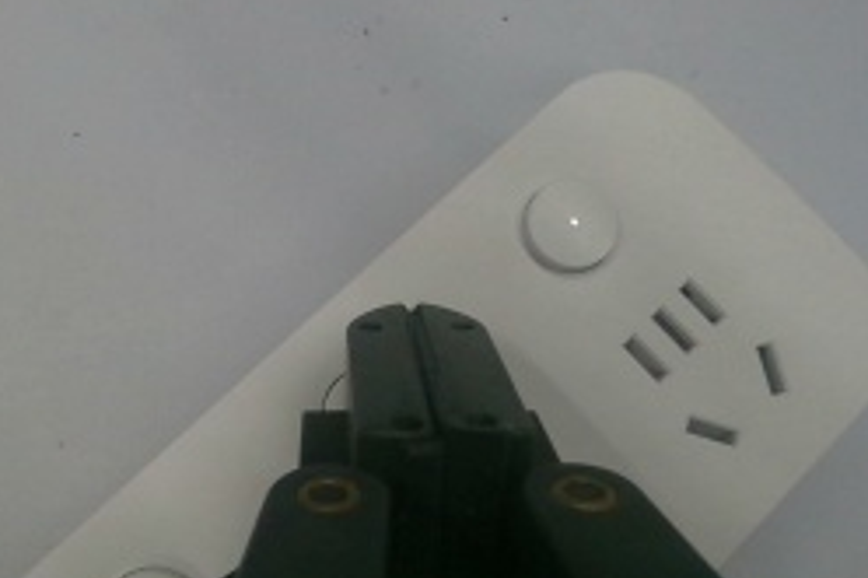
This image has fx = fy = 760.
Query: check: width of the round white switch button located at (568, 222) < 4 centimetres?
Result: yes
